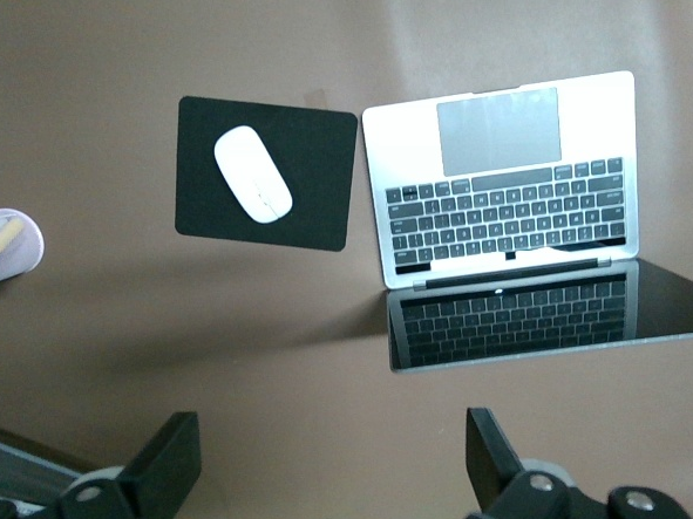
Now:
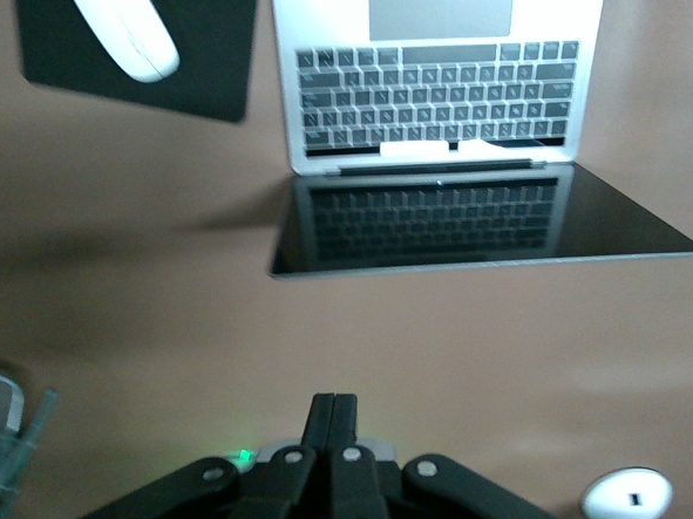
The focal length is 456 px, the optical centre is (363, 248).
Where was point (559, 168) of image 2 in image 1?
[625, 264]
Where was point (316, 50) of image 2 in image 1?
[401, 188]
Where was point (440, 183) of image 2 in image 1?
[517, 286]
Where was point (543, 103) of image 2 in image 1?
[599, 210]
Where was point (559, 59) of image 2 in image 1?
[607, 173]
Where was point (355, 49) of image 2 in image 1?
[434, 184]
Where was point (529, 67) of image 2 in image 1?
[581, 182]
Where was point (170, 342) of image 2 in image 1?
[276, 453]
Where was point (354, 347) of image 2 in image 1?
[449, 451]
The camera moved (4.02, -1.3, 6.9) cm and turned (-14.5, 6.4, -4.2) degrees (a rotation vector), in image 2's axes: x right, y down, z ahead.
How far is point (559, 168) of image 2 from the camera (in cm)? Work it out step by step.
Same point in image 1: (625, 264)
Lens distortion: small
Without the rotation = (625, 264) rotated by (14.5, -6.4, 4.2) degrees = (567, 166)
Disparity in x = 567 − 559 = 8 px, too small to triangulate
Depth ≈ 47.4 cm
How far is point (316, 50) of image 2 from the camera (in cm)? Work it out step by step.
Same point in image 1: (401, 188)
Lens distortion: small
Without the rotation = (401, 188) rotated by (14.5, -6.4, 4.2) degrees = (360, 66)
Disparity in x = 360 − 316 = 44 px
Pixels from centre = 360 − 363 = -3 px
Depth = (focal length × move right − pixels from centre × move ahead) / disparity = (456 × 4.02 − (-3) × 6.9) / 44 = (1833.12 − (-20.7)) / 44 = 1853.82 / 44 = 42.1 cm
